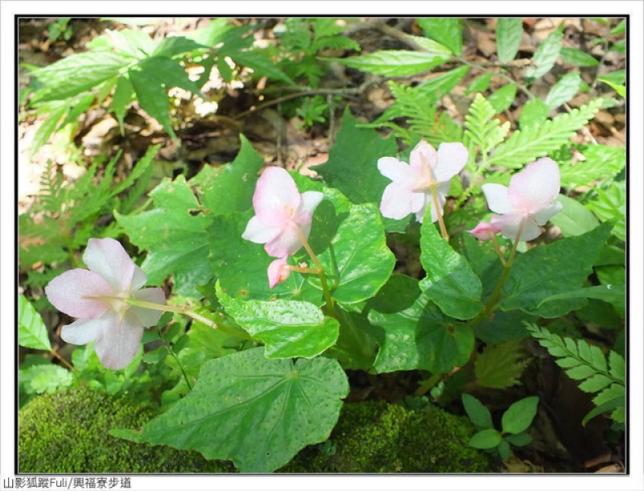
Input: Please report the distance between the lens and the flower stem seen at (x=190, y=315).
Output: 8.6 inches.
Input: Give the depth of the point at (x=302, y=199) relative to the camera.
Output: 8.7 inches.
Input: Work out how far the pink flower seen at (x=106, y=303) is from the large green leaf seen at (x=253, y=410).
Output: 2.3 inches.
